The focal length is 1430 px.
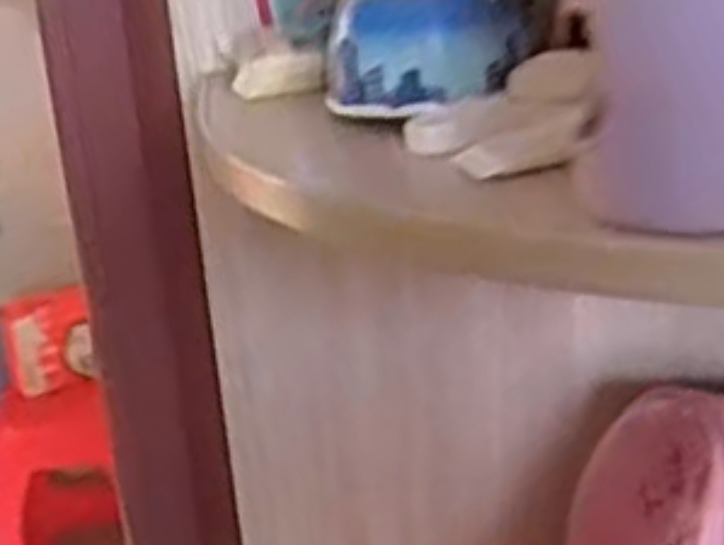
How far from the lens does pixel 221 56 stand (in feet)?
2.652

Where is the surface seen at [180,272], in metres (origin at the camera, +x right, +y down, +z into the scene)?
(-0.112, 0.000, 0.878)

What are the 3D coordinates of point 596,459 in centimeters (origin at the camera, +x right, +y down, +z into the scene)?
(13.5, 10.9, 84.6)

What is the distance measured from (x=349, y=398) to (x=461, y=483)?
8.9 centimetres

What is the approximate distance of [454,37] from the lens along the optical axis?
0.632 meters

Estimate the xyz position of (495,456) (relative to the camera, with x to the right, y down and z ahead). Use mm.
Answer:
(83, 115, 906)

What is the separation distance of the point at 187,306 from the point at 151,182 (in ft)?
0.272

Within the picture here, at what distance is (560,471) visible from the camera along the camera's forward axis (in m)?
0.892

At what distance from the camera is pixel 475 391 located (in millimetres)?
890

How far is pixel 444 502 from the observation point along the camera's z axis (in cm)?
92.2

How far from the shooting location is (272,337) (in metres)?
0.893

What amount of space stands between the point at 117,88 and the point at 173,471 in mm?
258

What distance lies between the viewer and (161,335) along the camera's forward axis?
89.8 cm

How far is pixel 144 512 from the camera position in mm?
948

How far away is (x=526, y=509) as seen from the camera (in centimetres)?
90.8
